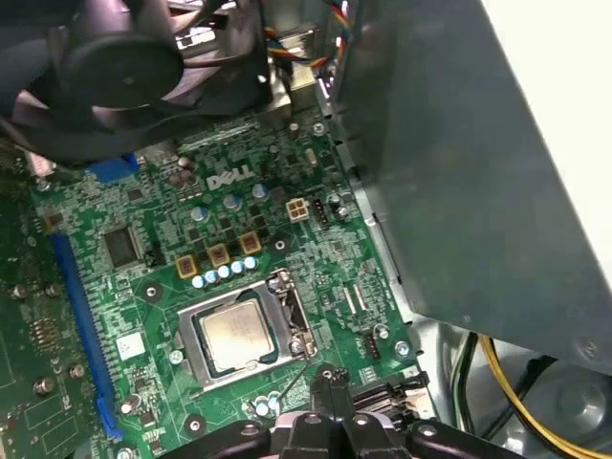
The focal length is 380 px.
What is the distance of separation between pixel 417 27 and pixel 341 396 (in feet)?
0.395

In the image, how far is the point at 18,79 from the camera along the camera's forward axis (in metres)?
0.113

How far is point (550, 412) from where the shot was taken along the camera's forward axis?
0.711 feet

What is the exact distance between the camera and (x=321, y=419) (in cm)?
11.3

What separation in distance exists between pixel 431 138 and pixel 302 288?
0.115 metres

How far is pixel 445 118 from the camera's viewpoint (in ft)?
0.356

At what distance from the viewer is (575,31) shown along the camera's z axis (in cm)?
7.7

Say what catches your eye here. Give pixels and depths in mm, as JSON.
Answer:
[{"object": "motherboard socket", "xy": [286, 325], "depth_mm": 204}]

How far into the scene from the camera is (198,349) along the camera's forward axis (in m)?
0.202

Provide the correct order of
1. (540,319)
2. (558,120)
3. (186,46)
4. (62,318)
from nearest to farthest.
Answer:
(558,120) < (540,319) < (186,46) < (62,318)

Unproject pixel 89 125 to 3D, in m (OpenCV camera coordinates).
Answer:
(-0.084, -0.042, 0.146)

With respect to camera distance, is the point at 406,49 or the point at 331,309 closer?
the point at 406,49

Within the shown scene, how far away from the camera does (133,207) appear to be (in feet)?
0.695

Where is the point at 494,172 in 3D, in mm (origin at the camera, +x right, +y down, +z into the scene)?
(48, -16, 94)

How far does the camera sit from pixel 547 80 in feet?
0.249

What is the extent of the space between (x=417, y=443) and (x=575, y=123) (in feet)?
0.283

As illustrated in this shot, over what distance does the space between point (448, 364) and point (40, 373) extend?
0.662 feet

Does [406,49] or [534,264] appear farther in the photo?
[406,49]
